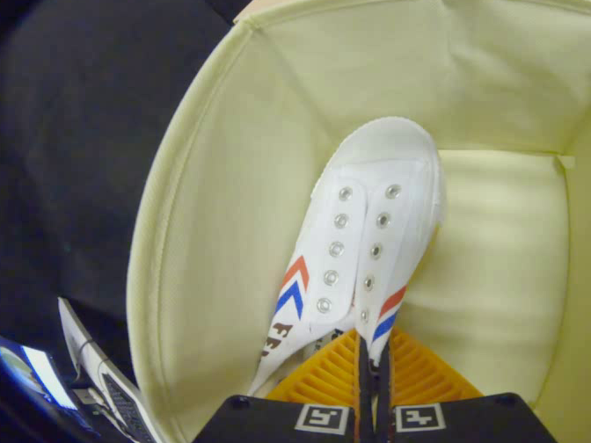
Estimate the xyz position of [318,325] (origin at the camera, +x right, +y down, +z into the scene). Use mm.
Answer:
(10, 64, 142)

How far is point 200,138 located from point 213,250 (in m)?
0.057

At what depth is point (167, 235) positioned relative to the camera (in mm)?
107

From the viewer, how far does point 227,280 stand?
139mm

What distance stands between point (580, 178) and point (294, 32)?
206 millimetres

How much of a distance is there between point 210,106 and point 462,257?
0.186 metres

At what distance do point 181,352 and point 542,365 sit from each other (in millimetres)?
226

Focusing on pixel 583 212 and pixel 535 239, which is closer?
pixel 583 212

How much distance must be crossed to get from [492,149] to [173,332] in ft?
0.797

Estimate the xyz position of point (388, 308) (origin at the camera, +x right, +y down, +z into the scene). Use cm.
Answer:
(3.9, 4.4, 11.5)

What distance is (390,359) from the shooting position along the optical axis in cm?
10.1

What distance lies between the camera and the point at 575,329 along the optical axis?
97 millimetres

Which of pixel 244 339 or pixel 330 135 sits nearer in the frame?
pixel 244 339

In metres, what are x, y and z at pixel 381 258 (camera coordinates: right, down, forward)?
(0.038, 0.020, 0.124)

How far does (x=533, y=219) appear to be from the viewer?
0.489 feet

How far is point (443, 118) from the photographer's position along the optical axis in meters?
0.152

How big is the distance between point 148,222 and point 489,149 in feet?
0.731

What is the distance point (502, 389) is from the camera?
0.405 feet

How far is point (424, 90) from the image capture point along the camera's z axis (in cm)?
13.2

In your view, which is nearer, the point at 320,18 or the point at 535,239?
the point at 320,18

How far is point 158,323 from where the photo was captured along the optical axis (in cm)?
10.1
